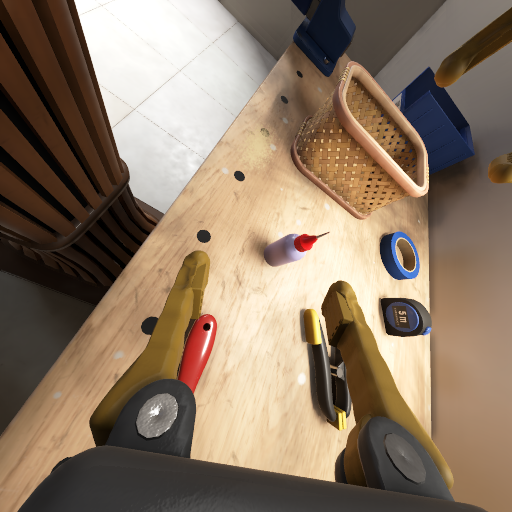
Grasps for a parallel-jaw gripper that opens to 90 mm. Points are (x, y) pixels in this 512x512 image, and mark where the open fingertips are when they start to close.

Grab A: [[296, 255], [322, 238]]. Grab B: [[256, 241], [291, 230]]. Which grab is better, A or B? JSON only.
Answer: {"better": "A", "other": "misses"}

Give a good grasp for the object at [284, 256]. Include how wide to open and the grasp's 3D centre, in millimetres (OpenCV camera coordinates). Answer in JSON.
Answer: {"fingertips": [[290, 229], [322, 257]], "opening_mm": 52, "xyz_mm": [60, -14, 212]}

